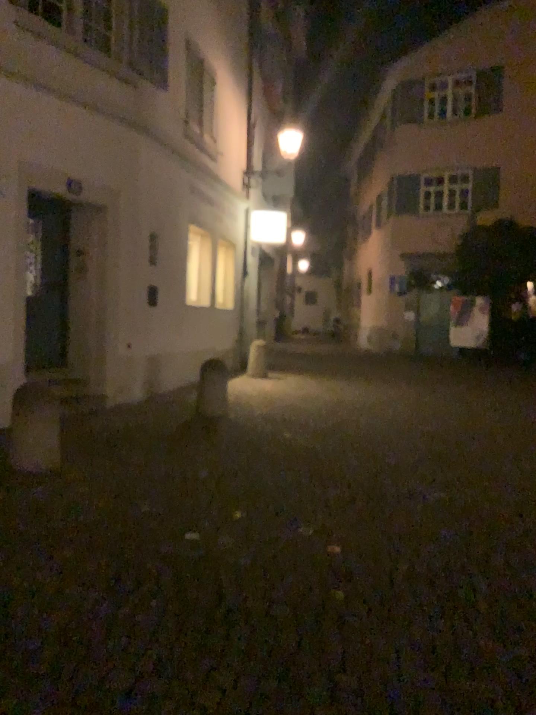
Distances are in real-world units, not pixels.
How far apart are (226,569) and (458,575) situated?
1.29 metres

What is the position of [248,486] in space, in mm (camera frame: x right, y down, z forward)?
(-143, 1059, 4707)

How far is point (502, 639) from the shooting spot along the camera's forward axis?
277cm

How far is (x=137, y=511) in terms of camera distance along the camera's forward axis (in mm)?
4031

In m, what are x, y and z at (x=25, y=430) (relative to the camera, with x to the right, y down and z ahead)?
(-1.89, 0.63, 4.75)

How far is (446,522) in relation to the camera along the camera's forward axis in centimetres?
420

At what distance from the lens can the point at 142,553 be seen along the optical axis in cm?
342

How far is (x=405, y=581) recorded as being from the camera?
10.8ft

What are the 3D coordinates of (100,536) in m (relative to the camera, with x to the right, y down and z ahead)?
(-0.99, 1.11, 3.60)

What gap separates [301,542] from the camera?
146 inches

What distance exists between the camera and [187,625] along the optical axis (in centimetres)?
273

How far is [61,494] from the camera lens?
4.22 meters

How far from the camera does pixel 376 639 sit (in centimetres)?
270

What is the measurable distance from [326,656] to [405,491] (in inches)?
96.0
